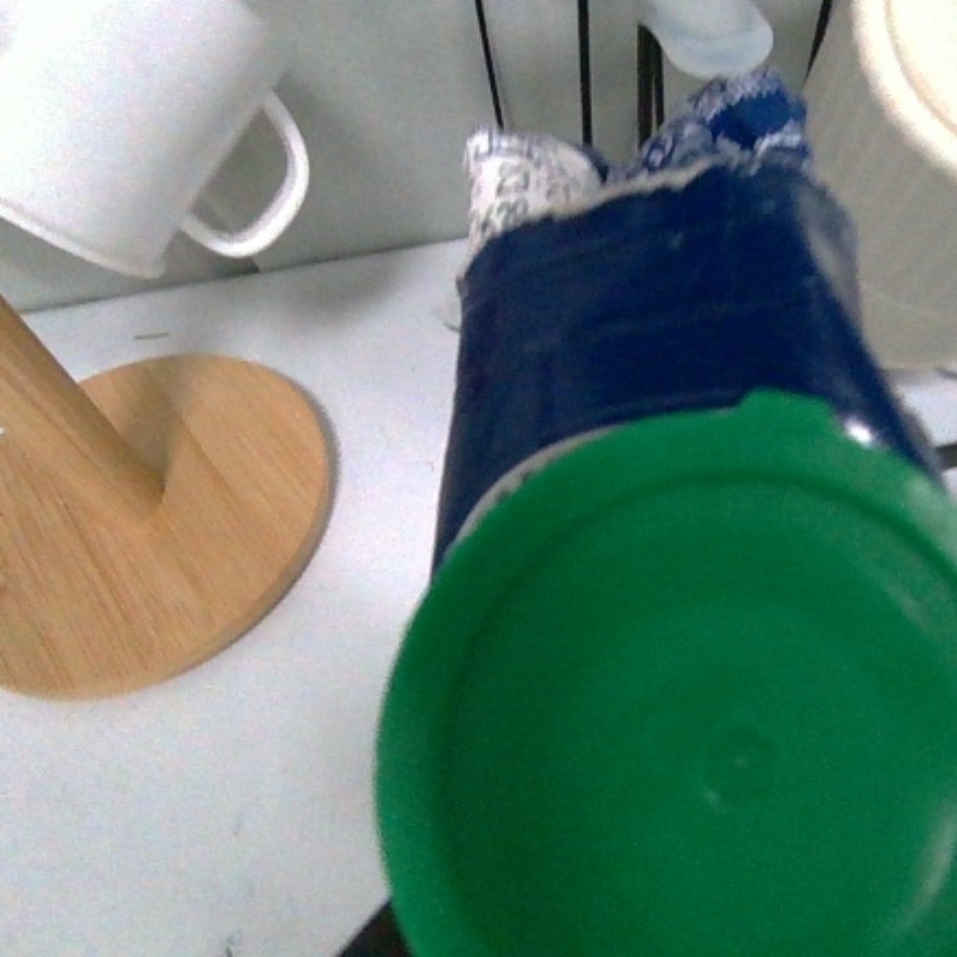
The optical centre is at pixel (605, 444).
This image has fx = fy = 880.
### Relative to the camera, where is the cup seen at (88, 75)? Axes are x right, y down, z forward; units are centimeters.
(-10.5, -7.5, 17.6)

